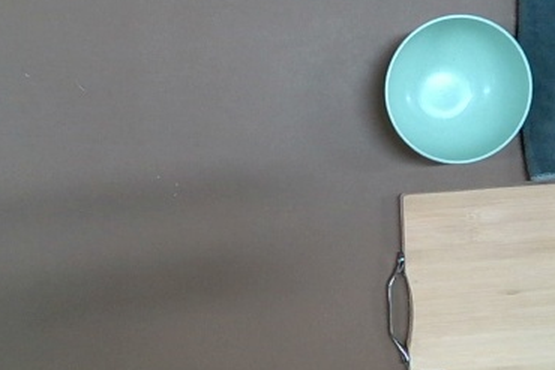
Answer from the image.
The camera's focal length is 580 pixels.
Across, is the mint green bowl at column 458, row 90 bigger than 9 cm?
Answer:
yep
